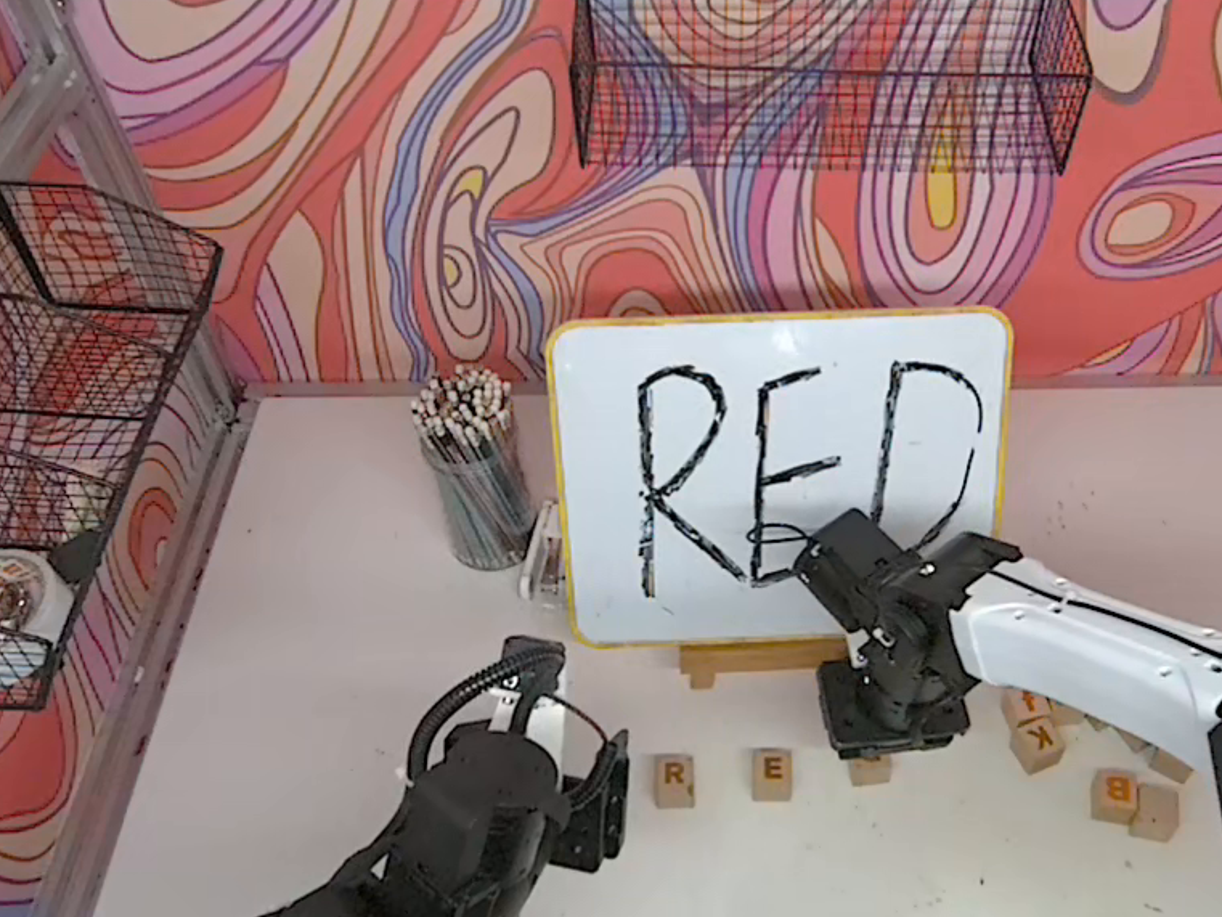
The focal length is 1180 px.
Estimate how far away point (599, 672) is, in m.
0.963
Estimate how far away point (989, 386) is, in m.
0.890
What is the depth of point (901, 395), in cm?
88.9
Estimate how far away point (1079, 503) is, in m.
1.130
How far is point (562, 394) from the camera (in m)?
0.879
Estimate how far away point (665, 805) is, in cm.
93.2
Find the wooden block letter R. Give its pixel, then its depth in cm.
(675, 781), 91.8 cm
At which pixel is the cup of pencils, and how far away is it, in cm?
(466, 423), 94.7 cm
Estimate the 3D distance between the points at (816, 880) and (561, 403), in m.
0.413
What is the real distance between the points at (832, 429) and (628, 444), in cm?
15.6
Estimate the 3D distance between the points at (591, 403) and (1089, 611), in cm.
41.7
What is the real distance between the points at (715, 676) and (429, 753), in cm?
44.2
